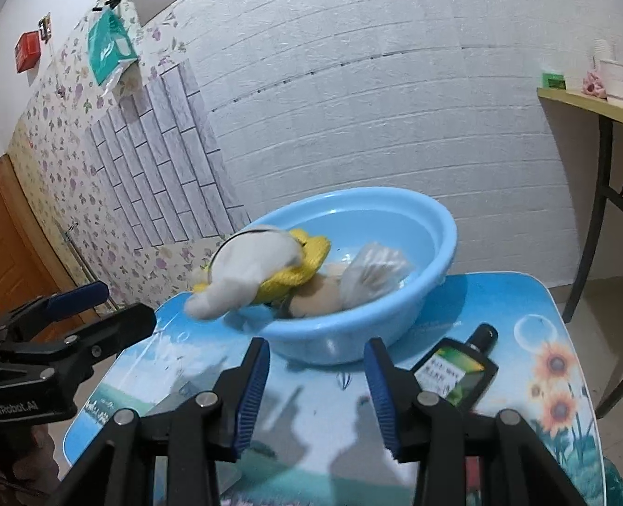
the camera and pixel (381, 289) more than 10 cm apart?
Yes
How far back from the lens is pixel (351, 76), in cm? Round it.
58 cm
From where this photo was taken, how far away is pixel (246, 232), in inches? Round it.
9 in
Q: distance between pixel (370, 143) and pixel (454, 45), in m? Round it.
0.34 m
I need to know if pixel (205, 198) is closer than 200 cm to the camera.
Yes
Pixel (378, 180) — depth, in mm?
714 mm
